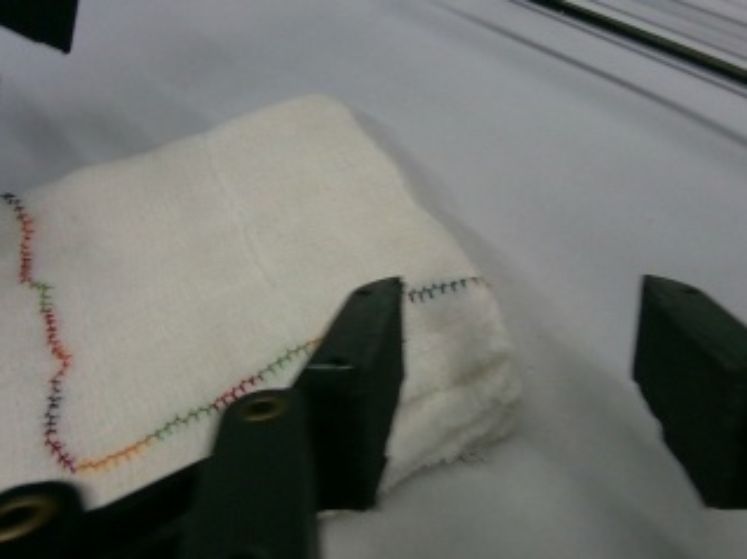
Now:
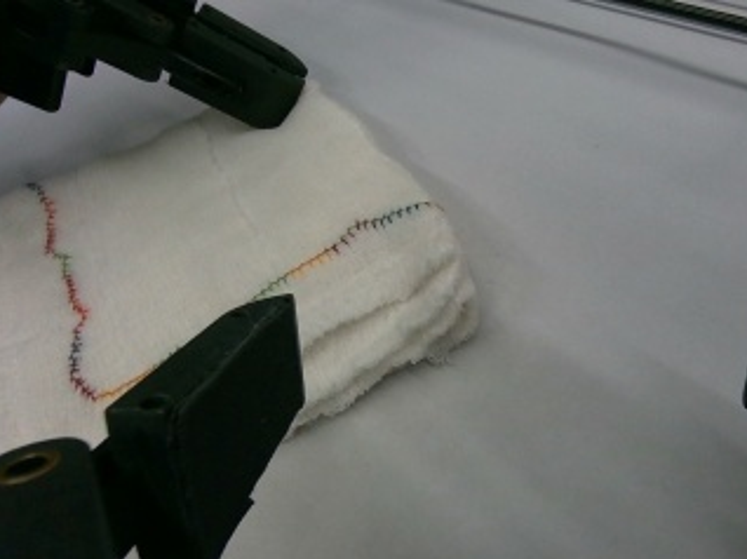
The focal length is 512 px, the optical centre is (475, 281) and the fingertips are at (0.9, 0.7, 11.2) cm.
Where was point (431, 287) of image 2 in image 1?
[475, 385]
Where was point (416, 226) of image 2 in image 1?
[462, 307]
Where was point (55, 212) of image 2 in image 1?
[32, 233]
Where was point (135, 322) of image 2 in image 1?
[126, 380]
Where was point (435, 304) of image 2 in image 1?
[480, 406]
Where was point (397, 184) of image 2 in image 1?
[440, 251]
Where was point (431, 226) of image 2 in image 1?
[479, 311]
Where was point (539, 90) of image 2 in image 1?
[584, 145]
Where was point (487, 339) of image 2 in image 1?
[524, 435]
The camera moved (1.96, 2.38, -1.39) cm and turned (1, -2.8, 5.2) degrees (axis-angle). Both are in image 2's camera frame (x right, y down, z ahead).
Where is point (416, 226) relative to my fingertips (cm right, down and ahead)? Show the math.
In image 1: (462, 307)
Lens distortion: small
Without the rotation = (462, 307) rotated by (-1, 2.8, -5.2) degrees = (490, 316)
Parallax in y = 316 - 226 = 90 px
Pixels from centre = 316 - 281 = 35 px
Depth = (focal length * move down - pixels from centre * move ahead) / parallax = (512 * 2.38 - 35 * (-1.39)) / 90 = (1218.56 - (-48.65)) / 90 = 1267.21 / 90 = 14.1 cm
Right of the camera = (x - centre x) * depth / focal length = (416 - 475) * 14.1 / 512 = -1.6 cm
Down from the camera = (y - centre y) * depth / focal length = (226 - 281) * 14.1 / 512 = -1.5 cm
From the fingertips = (right, down, depth) - fingertips = (-1.6, -1.5, 14.1) - (0.9, 0.7, 11.2) = (-2.5, -2.2, 2.9) cm
Between the fingers? no
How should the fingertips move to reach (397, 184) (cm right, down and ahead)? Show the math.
In image 1: (440, 251)
Lens distortion: small
Without the rotation = (440, 251) rotated by (-1, 2.8, -5.2) degrees = (463, 262)
Parallax in y = 262 - 184 = 78 px
Pixels from centre = 262 - 281 = -19 px
Depth = (focal length * move down - pixels from centre * move ahead) / parallax = (512 * 2.38 - (-19) * (-1.39)) / 78 = (1218.56 - 26.41) / 78 = 1192.15 / 78 = 15.3 cm
Right of the camera = (x - centre x) * depth / focal length = (397 - 475) * 15.3 / 512 = -2.3 cm
Down from the camera = (y - centre y) * depth / focal length = (184 - 281) * 15.3 / 512 = -2.9 cm
From the fingertips = (right, down, depth) - fingertips = (-2.3, -2.9, 15.3) - (0.9, 0.7, 11.2) = (-3.2, -3.6, 4.1) cm
Between the fingers? no
